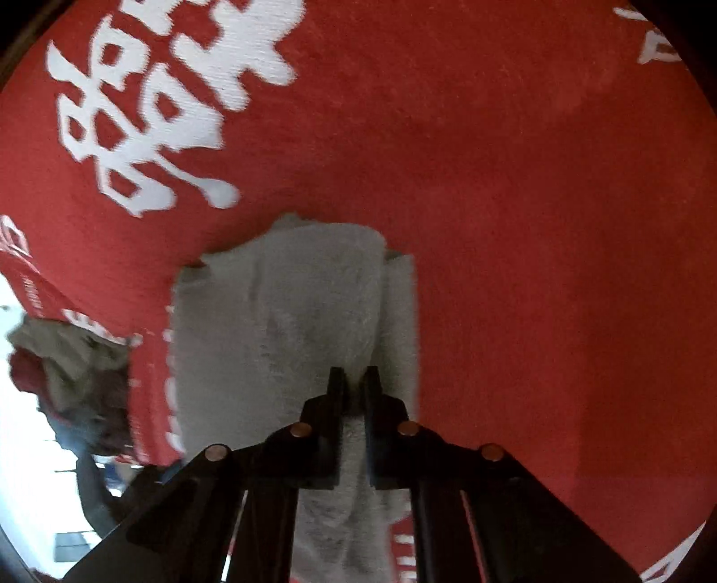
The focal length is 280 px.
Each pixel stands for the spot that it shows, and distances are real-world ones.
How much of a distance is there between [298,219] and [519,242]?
0.144 m

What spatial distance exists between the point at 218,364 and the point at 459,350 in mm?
160

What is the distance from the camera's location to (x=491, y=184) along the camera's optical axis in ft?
0.452

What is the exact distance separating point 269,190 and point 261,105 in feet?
0.207

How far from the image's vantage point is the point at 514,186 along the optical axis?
131 mm

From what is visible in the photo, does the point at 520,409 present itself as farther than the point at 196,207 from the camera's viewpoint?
No

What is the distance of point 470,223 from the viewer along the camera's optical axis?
148 mm

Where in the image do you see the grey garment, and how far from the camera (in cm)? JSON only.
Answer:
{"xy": [314, 305], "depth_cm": 15.5}

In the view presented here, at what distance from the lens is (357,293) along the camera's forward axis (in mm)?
144

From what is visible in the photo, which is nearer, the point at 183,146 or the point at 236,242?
the point at 183,146

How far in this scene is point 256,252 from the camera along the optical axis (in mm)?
188

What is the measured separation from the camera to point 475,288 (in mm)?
144

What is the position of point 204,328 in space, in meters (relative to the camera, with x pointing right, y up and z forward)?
(-0.119, -0.019, 0.196)

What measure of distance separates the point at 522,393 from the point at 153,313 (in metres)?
0.509

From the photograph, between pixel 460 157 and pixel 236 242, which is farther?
pixel 236 242

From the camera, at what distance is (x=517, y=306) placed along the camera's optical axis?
0.424 feet

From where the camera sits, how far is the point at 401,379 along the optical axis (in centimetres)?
13.2

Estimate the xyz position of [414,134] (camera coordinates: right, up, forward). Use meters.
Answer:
(0.031, 0.085, 0.116)
